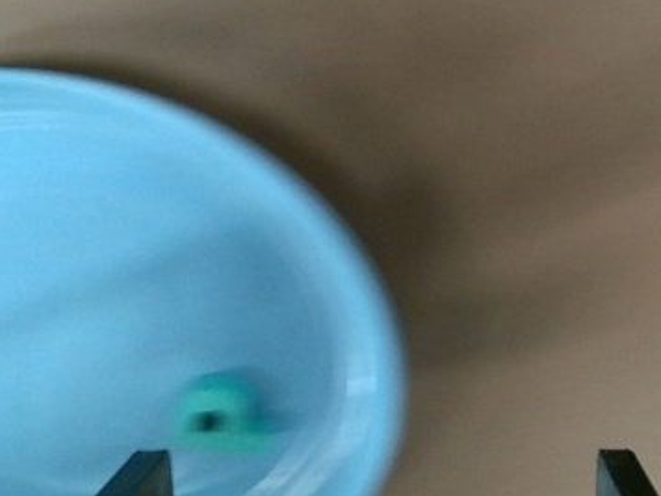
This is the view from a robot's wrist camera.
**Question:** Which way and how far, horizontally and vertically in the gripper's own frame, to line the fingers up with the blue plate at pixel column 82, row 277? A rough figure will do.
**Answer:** left: 9 cm, up: 3 cm

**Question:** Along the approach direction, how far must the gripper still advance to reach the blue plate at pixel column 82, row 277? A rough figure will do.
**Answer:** ~5 cm

